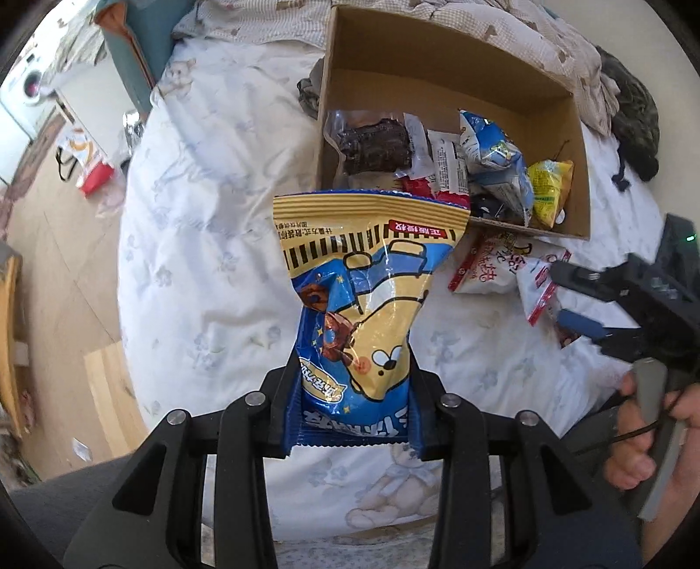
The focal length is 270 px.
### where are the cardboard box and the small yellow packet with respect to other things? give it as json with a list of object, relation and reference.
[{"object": "cardboard box", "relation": "on", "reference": "bed"}, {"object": "small yellow packet", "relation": "in", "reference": "cardboard box"}]

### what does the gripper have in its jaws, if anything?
a blue and yellow snack bag

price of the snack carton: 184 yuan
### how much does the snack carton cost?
the snack carton costs 184 yuan.

### Distance of the yellow bag at column 549, row 191 from the lens?
21.0 cm

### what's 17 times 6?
17 times 6 is 102.

### How far from the camera would you say the blue-and-yellow snack bag at column 363, row 302 is?
8.9 cm

### Next, the distance between the yellow bag at column 549, row 191 and the bedsheet at column 210, row 245.
33.4 cm

### Let me know whether the spot at pixel column 248, row 153 is farther from the camera than 16 cm. Answer yes or no.
yes

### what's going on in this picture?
a black gripper holds up a cartoon-printed snack bag over a bed, with an open cardboard box of other packets behind it and a hand holding another black gripper device on the right.

